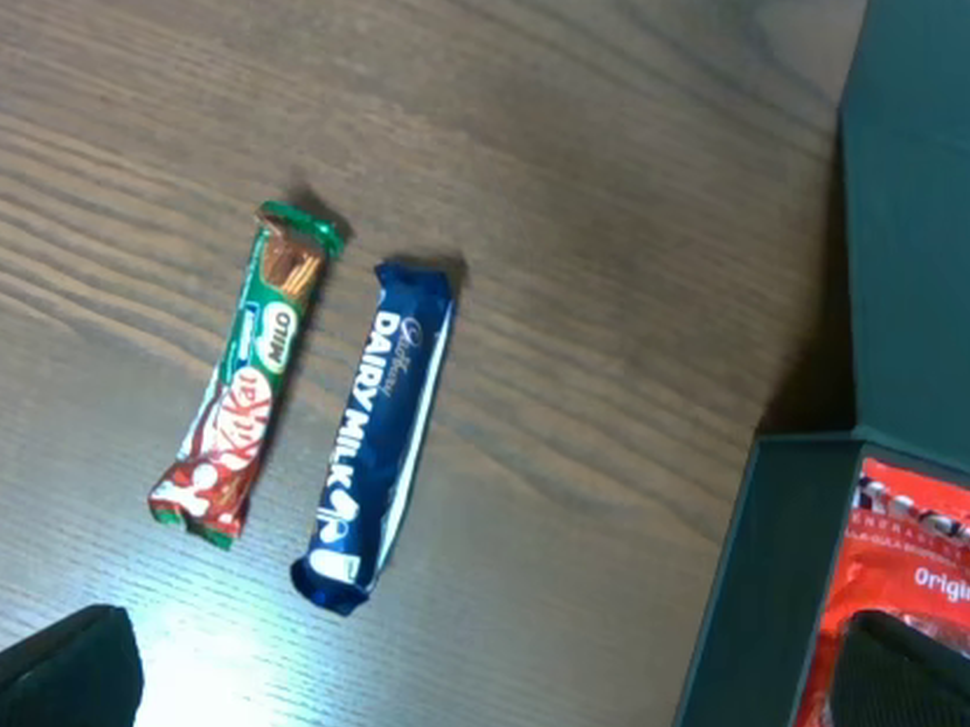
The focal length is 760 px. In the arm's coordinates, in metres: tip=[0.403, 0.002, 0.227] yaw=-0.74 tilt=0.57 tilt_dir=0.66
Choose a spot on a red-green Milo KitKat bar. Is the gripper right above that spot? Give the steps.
Red-green Milo KitKat bar: pixel (197, 499)
Spot straight below the gripper: (420, 512)
Gap right in the picture ≈ -0.090 m
Gap up in the picture ≈ 0.006 m
Picture right, in the arm's axes = (cos(yaw), sin(yaw)) = (cos(-0.74), sin(-0.74)) = (0.738, -0.674)
Picture up, in the arm's axes = (-sin(yaw), cos(yaw)) = (0.674, 0.738)
Move = gap right · picture right + gap up · picture up = -0.090 · (0.738, -0.674) + 0.006 · (0.674, 0.738) = (-0.062, 0.065) m
Target = tip + move = (0.403, 0.002) + (-0.062, 0.065) = (0.341, 0.067) m
Length of the move = √((-0.062)² + 0.065²) = 0.090 m
Lined up (within 0.02 m)? 0.090 ≥ 0.02, so no
